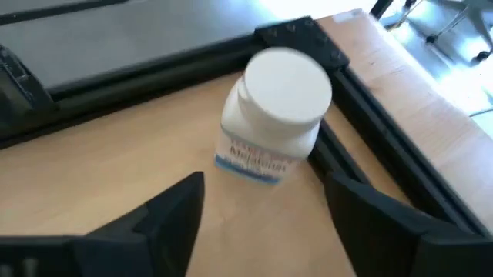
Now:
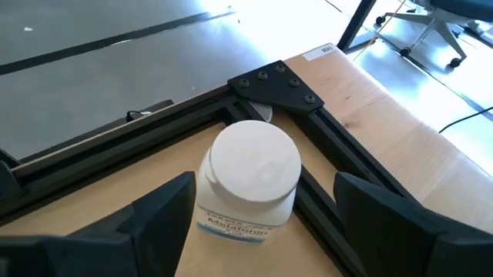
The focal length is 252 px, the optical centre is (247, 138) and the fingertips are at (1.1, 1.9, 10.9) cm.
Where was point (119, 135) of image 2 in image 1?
[139, 69]
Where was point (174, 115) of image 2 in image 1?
[195, 57]
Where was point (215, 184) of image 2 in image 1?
[245, 100]
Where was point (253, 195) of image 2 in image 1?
[282, 115]
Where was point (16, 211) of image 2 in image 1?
[49, 125]
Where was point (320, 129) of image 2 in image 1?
[343, 87]
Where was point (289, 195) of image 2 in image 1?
[313, 128]
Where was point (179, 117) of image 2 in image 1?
[200, 59]
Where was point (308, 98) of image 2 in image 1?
[334, 54]
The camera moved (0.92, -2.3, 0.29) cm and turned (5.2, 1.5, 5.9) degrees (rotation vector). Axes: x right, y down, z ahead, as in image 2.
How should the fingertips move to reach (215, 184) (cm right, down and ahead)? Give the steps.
Same point in image 1: (245, 100)
Lens distortion: small
Corrected for the turn = (245, 100) rotated by (-5.2, -1.5, -5.9) degrees = (236, 124)
Parallax in y = 124 - 184 = -60 px
Pixels from centre = 124 - 138 = -14 px
Depth = (focal length * move down - pixels from centre * move ahead) / parallax = (252 * (-2.3) - (-14) * 0.29) / (-60) = (-579.6 - (-4.06)) / (-60) = -575.54 / (-60) = 9.6 cm
Right of the camera = (x - centre x) * depth / focal length = (215 - 247) * 9.6 / 252 = -1.2 cm
Down from the camera = (y - centre y) * depth / focal length = (184 - 138) * 9.6 / 252 = 1.8 cm
Offset = (right, down, depth) - fingertips = (-1.2, 1.8, 9.6) - (1.1, 1.9, 10.9) = (-2.3, -0.1, -1.3) cm
If I closed now, would that point be between the fingertips? maybe
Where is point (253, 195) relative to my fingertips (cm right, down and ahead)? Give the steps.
Same point in image 1: (282, 115)
Lens distortion: small
Corrected for the turn = (282, 115) rotated by (-5.2, -1.5, -5.9) degrees = (274, 135)
Parallax in y = 135 - 195 = -60 px
Pixels from centre = 135 - 138 = -3 px
Depth = (focal length * move down - pixels from centre * move ahead) / parallax = (252 * (-2.3) - (-3) * 0.29) / (-60) = (-579.6 - (-0.87)) / (-60) = -578.73 / (-60) = 9.6 cm
Right of the camera = (x - centre x) * depth / focal length = (253 - 247) * 9.6 / 252 = 0.2 cm
Down from the camera = (y - centre y) * depth / focal length = (195 - 138) * 9.6 / 252 = 2.2 cm
Offset = (right, down, depth) - fingertips = (0.2, 2.2, 9.6) - (1.1, 1.9, 10.9) = (-0.9, 0.3, -1.3) cm
If I closed now, would that point be between the fingertips? yes
